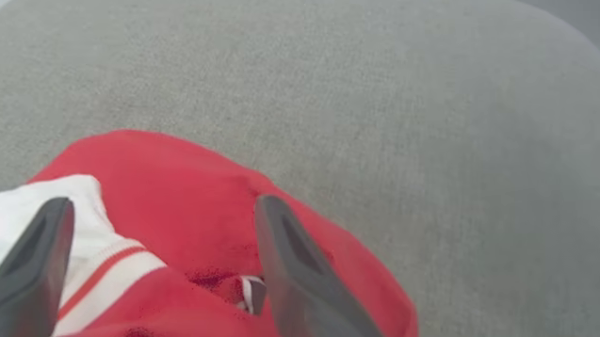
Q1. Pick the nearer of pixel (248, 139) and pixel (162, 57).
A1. Pixel (248, 139)

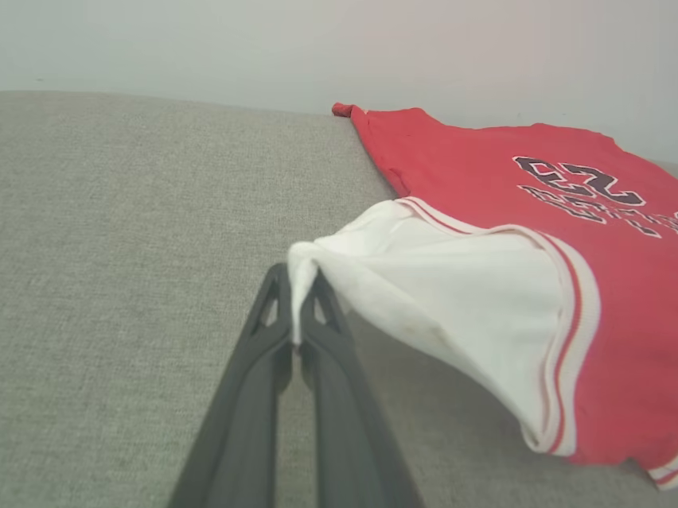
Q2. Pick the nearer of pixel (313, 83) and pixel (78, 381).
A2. Pixel (78, 381)

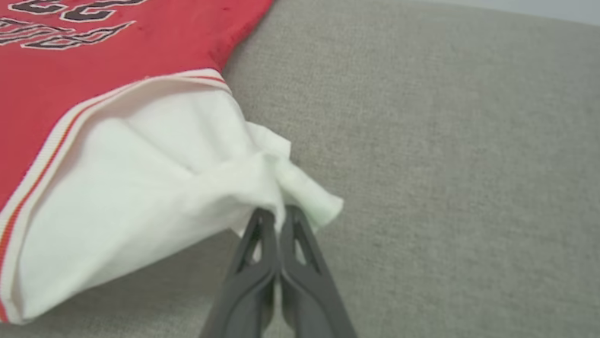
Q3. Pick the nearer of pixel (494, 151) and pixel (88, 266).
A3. Pixel (88, 266)

